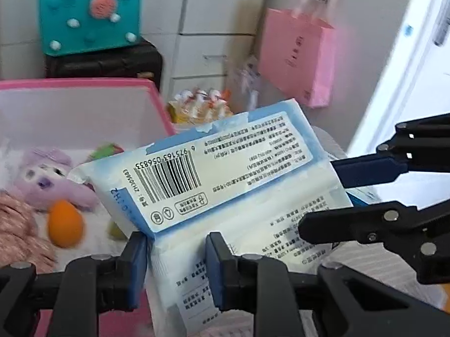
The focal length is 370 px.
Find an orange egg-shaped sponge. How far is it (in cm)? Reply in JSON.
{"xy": [66, 223], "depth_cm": 35.3}
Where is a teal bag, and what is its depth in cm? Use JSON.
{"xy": [90, 14], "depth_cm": 93.4}
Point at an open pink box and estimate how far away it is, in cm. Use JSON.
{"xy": [68, 88], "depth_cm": 42.8}
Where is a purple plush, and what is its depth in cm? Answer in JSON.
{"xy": [51, 176], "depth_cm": 39.0}
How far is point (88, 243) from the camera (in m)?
0.374
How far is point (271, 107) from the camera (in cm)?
20.4
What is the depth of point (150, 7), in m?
1.197
